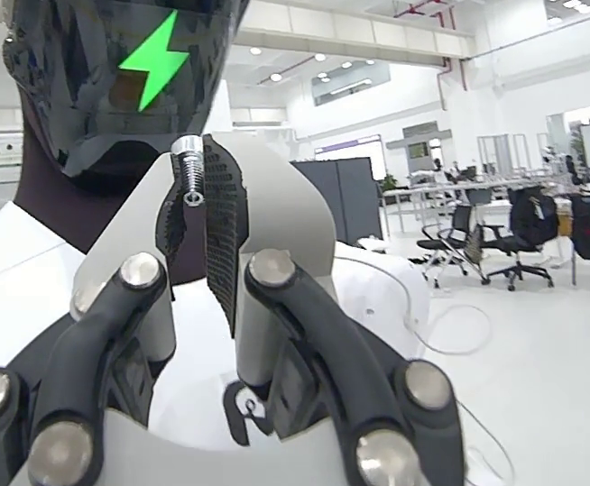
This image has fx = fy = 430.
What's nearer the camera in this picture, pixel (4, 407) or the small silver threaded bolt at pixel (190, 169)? Pixel (4, 407) is the nearer one.
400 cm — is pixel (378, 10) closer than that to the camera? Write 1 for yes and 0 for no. 0
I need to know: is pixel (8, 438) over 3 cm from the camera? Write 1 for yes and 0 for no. 1
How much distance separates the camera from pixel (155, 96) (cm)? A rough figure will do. Pixel (155, 96) sits about 28 cm away.
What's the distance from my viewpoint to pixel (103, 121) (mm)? That's 268 mm.
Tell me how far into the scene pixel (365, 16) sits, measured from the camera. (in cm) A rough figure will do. Approximately 635 cm.
